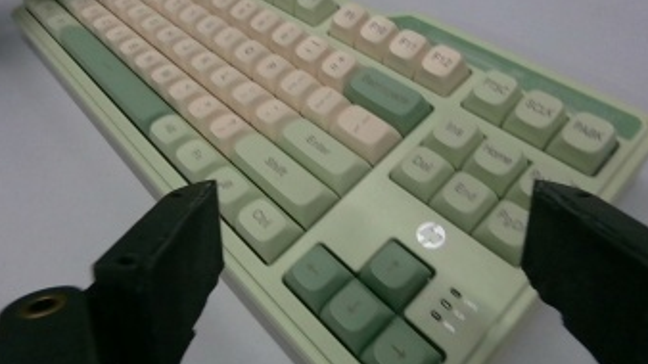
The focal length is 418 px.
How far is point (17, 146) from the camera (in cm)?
23.9
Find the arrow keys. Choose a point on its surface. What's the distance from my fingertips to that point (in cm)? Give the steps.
Where the fingertips would meet: pixel (368, 200), depth ≈ 11.2 cm
Arrow keys: pixel (361, 303), depth ≈ 13.2 cm
Ahead = object depth − fingertip depth = 13.2 − 11.2 = 2.0 cm
Right of the fingertips ≈ 0.0 cm
Down from the fingertips ≈ 3.4 cm
Distance = √(ahead² + right² + down²) = √(2.0² + 0.0² + 3.4²) = 3.9 cm
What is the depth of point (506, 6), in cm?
25.8
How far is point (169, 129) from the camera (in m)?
0.19
